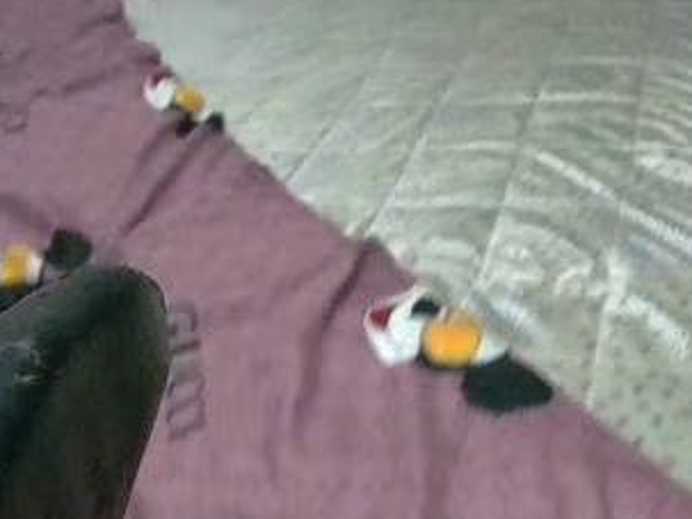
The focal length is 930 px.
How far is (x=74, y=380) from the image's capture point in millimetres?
79

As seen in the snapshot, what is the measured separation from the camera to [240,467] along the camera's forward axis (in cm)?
48.8

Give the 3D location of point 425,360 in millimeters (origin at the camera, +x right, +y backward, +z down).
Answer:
(46, -538, 58)

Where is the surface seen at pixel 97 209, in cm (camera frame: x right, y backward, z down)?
(-19.6, -74.6, -4.0)

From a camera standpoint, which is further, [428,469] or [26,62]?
[26,62]

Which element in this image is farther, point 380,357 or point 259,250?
point 259,250

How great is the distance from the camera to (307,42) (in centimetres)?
110.7

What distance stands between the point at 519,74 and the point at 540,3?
23.0cm

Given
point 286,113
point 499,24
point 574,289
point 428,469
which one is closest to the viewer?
point 428,469

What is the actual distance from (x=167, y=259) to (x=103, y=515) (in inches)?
23.07

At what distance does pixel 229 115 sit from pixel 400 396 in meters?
0.506

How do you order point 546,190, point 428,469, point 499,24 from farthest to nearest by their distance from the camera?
point 499,24, point 546,190, point 428,469

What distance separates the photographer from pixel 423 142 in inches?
33.02

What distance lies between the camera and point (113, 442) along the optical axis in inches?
3.52

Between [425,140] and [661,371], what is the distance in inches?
14.41

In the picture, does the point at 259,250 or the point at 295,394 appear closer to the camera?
the point at 295,394

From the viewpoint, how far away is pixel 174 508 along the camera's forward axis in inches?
18.44

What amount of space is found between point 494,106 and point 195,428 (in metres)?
0.493

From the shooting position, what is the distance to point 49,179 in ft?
2.615

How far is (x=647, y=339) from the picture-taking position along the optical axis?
0.568 meters

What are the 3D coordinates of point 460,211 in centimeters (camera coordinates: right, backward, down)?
(9.0, -72.9, -3.8)

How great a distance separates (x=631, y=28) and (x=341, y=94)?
0.337 metres

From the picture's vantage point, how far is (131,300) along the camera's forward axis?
0.096 metres
